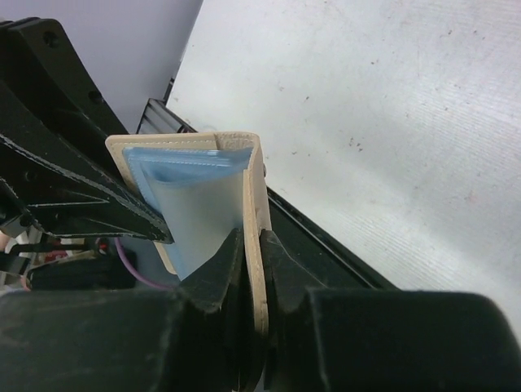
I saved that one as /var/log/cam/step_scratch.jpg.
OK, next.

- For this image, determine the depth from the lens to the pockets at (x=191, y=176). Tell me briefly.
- Roughly 14.5 cm from the viewpoint.
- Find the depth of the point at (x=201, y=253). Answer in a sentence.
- I'd estimate 16.5 cm.
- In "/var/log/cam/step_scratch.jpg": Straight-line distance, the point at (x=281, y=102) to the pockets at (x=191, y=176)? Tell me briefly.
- Around 37.3 cm.
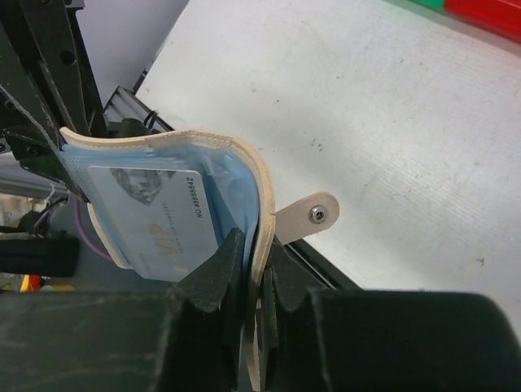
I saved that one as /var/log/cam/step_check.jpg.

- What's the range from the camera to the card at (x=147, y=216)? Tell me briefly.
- Roughly 17.0 cm.
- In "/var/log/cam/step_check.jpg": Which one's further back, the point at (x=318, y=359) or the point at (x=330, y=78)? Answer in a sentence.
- I'd go with the point at (x=330, y=78).
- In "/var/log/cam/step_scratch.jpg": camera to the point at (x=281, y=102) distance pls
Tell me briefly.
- 48.8 cm, roughly.
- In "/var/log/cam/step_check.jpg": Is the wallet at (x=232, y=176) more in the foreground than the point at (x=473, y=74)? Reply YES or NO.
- YES
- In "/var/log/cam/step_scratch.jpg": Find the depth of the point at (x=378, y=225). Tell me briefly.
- Estimated at 38.3 cm.
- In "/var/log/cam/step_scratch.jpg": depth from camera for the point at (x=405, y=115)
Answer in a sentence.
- It's 36.8 cm away.
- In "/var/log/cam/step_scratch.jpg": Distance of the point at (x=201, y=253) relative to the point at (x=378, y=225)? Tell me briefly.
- Around 27.7 cm.
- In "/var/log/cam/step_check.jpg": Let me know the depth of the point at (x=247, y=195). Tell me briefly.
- About 14.1 cm.
